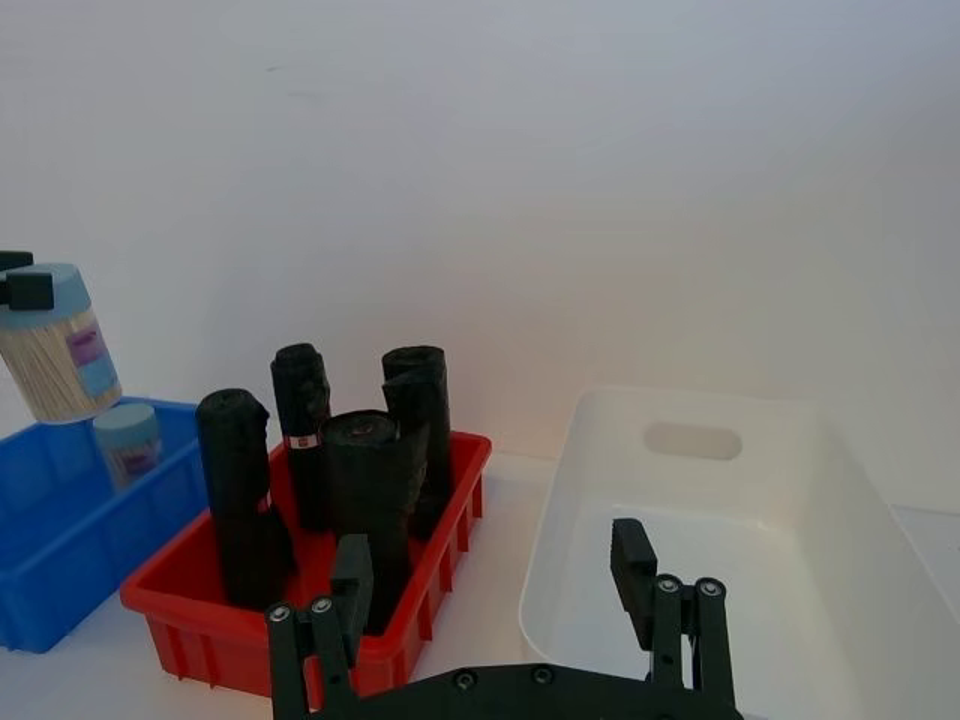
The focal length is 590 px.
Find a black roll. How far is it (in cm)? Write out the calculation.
Position in the image: (255, 548)
Edges: (211, 505), (268, 495)
Size in pixels = √((268 − 211)² + (505 − 495)²) = 58 px
Real size ≈ 3.6 cm
Depth = focal length × real size / size in pixels = 590 × 3.6 / 58 = 36.6 cm
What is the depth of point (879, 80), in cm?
41.7
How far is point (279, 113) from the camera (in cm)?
55.9
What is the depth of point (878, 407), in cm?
50.2
